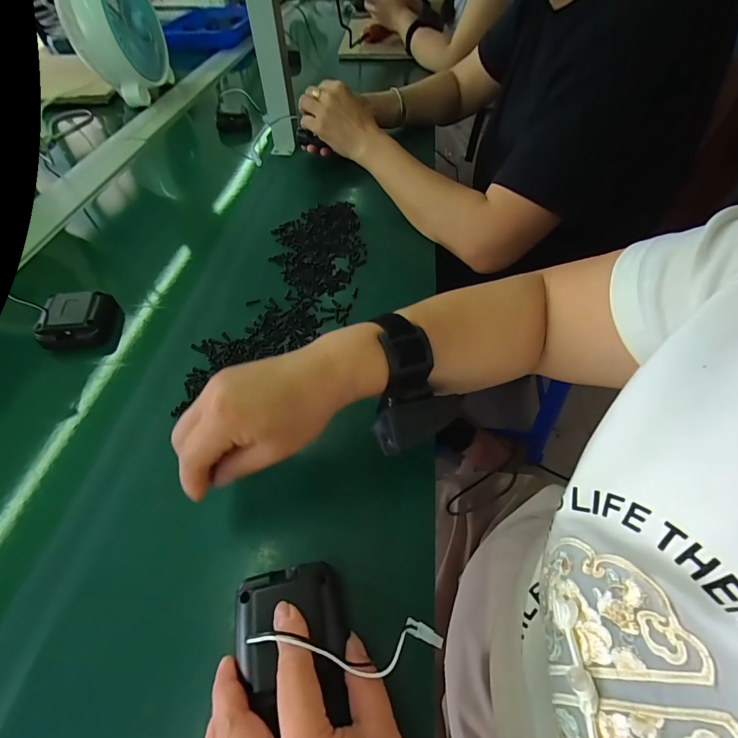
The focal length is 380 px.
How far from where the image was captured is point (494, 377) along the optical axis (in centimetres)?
31.4

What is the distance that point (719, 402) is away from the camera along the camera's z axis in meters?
0.178

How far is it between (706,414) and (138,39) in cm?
115.8

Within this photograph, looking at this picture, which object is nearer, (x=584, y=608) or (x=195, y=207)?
(x=584, y=608)

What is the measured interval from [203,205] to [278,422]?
1141mm

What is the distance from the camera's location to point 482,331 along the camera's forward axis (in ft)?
0.963

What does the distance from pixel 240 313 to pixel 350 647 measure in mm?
339

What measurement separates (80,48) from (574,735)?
1225 millimetres

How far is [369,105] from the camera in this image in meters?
0.673

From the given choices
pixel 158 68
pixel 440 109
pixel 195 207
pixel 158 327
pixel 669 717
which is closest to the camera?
pixel 669 717

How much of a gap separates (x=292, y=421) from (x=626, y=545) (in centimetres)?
19.0

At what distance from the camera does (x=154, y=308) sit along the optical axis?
451 millimetres

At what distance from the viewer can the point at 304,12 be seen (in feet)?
6.085

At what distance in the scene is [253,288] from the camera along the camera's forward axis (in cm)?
46.2

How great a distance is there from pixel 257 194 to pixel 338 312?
356mm

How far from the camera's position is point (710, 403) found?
7.11 inches

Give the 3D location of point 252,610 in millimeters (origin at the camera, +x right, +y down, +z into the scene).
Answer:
(-72, 148, 231)

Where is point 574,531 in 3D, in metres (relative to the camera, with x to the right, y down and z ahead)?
(0.117, 0.092, 0.214)

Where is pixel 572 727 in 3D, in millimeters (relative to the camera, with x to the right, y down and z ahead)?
(99, 175, 183)

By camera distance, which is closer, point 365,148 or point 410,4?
point 365,148

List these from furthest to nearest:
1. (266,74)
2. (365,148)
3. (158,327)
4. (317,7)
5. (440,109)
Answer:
(317,7) > (440,109) > (266,74) > (365,148) > (158,327)

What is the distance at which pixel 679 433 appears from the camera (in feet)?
0.619
